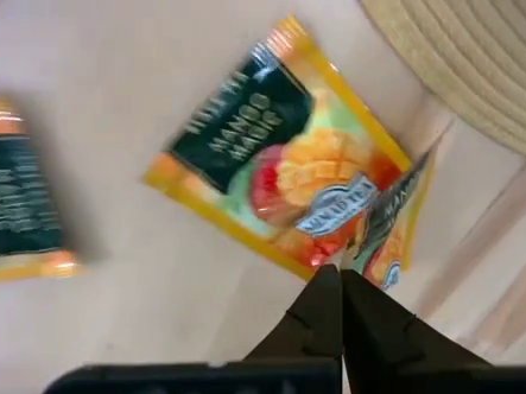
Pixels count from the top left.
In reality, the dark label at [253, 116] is 2.3 centimetres wide.
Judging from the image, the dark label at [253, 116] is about 4.4 centimetres long.
